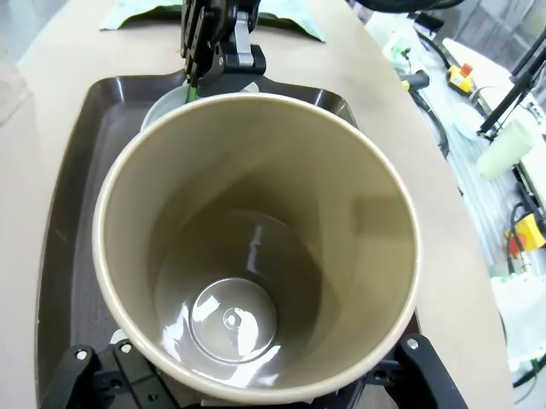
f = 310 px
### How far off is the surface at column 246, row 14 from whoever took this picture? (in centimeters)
approx. 15.8 centimeters

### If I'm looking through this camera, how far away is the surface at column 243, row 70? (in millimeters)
approx. 165 millimeters

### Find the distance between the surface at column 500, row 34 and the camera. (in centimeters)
approx. 240.3 centimeters

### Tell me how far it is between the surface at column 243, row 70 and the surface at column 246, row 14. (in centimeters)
approx. 3.7 centimeters

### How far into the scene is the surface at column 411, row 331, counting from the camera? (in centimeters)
approx. 22.0 centimeters

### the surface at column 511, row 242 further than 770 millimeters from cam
nope

